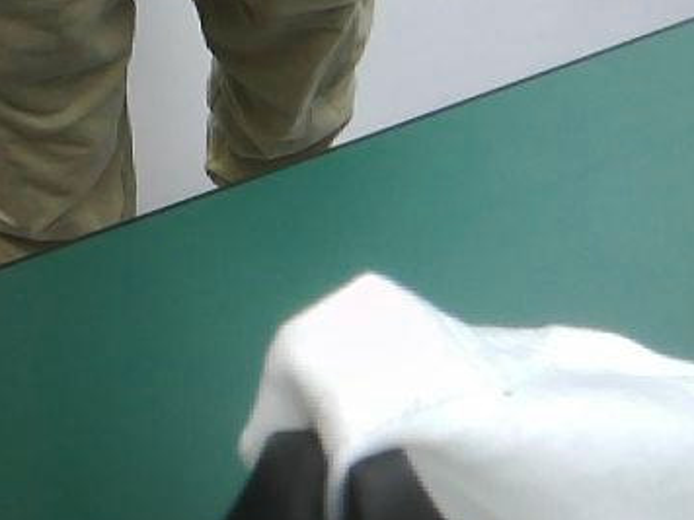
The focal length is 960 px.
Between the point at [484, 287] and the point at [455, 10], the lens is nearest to the point at [484, 287].
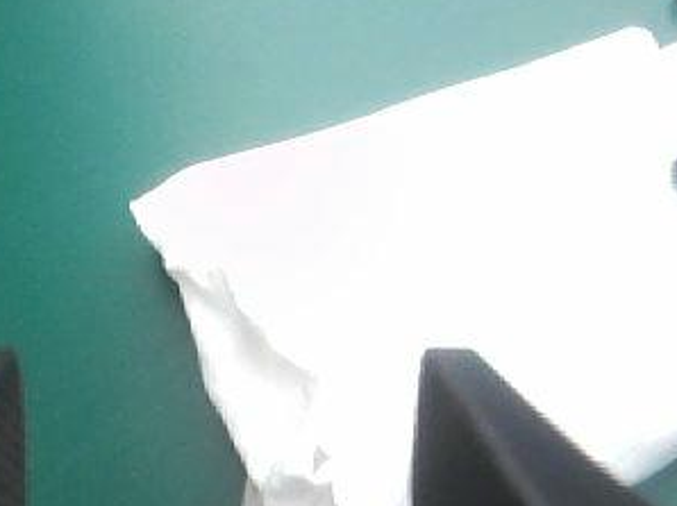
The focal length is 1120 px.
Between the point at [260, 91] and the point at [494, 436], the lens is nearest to the point at [494, 436].
